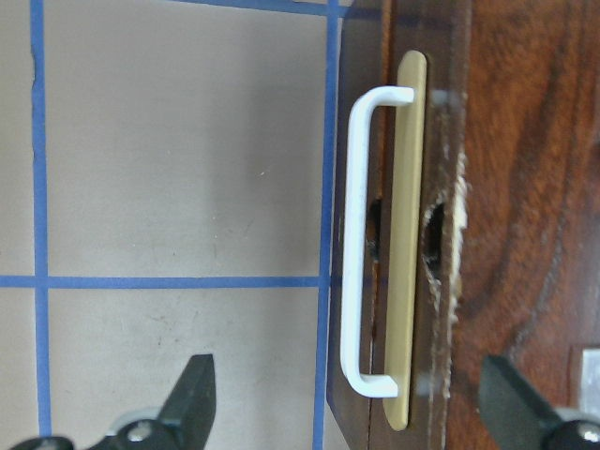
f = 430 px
Q: Let me check the distance from the spot at pixel <454, 26> to the spot at pixel <165, 237>. Answer in cm.
A: 27.5
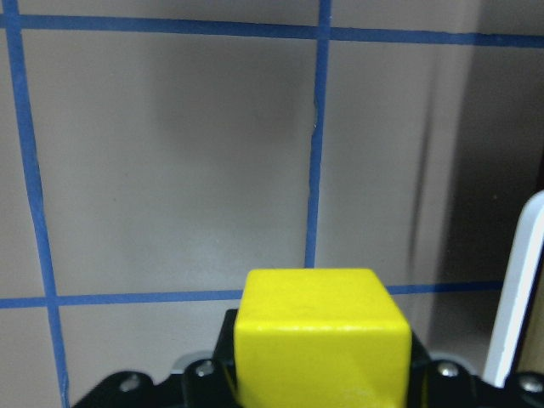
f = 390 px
Q: Let me check the distance from the spot at pixel <393, 272> to the spot at pixel <130, 14>. Answer in cm.
A: 33.6
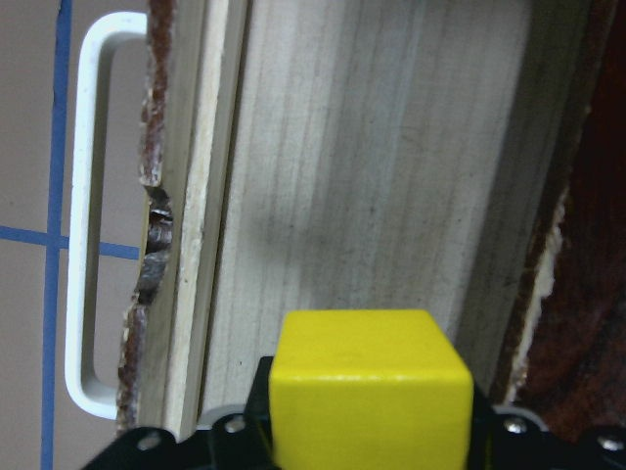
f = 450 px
Q: Let me check the distance from the spot at pixel <501, 62> to the spot at pixel <214, 397>. Answer in cm.
A: 21.4
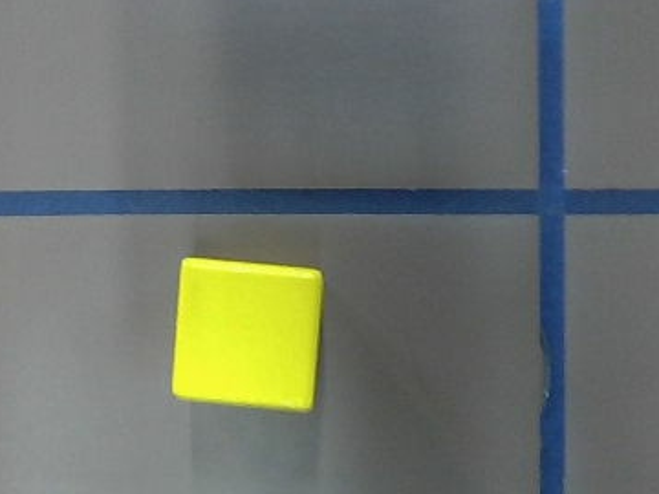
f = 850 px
Q: Let me check the distance from the spot at pixel <286, 397> to the spot at pixel <152, 209>. Answer in cm.
A: 9.9
